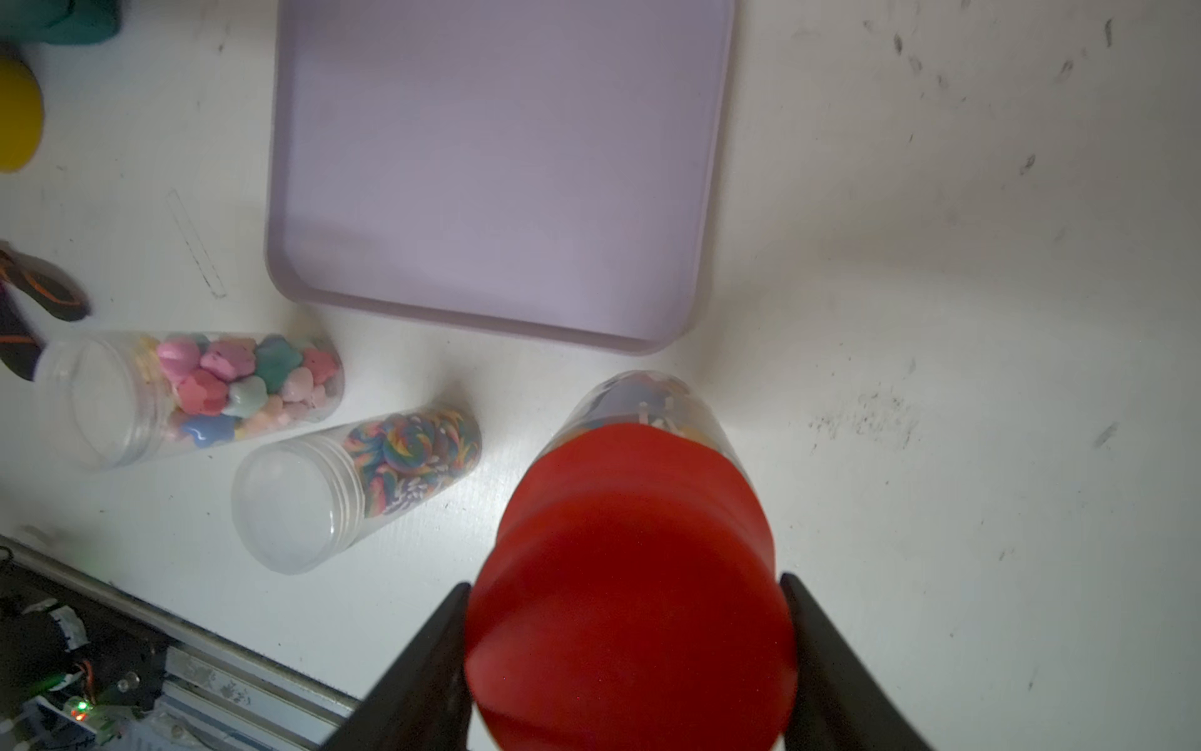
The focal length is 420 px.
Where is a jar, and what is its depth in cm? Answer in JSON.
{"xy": [135, 397], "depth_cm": 20.5}
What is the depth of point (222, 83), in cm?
31.7
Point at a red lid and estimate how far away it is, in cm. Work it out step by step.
Location: (631, 645)
Edges: (474, 587), (778, 587)
Apparent size = 778 - 474 = 304 px
Actual size ≈ 6.2 cm
Depth = focal length × actual size / apparent size = 420 × 6.2 / 304 = 8.6 cm
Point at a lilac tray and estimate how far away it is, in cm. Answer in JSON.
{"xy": [498, 139], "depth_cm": 27.6}
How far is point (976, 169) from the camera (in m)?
0.230
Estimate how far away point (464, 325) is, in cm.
28.3
